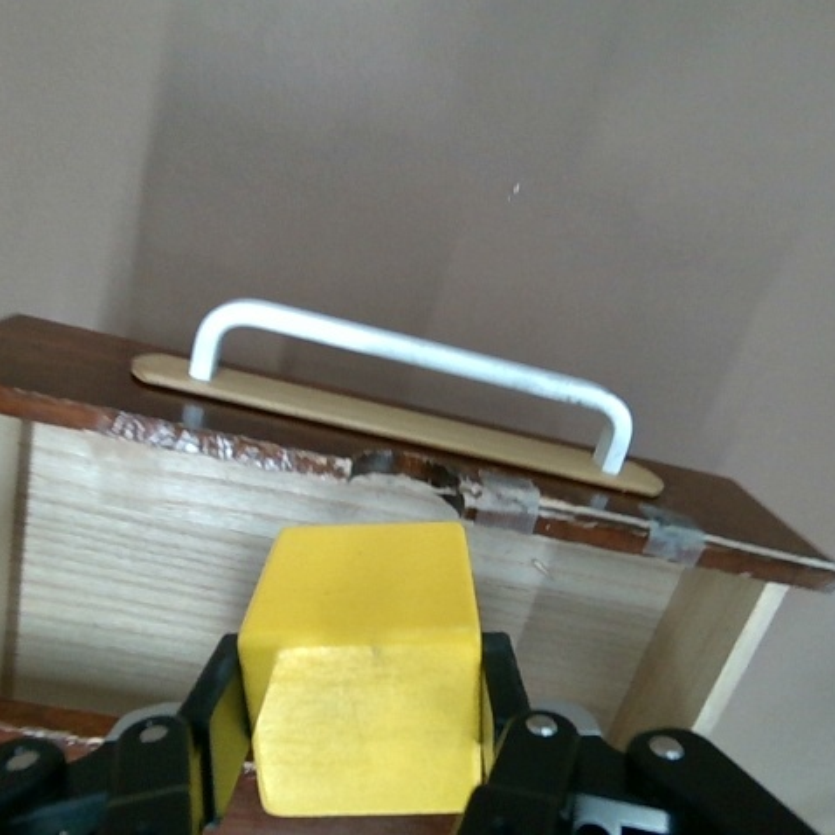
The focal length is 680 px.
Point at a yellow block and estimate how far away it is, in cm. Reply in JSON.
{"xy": [360, 652], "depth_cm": 13.4}
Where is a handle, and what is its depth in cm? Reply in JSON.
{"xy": [262, 315], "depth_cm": 23.4}
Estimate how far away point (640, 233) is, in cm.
37.6
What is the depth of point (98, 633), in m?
0.310
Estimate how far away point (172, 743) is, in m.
0.111
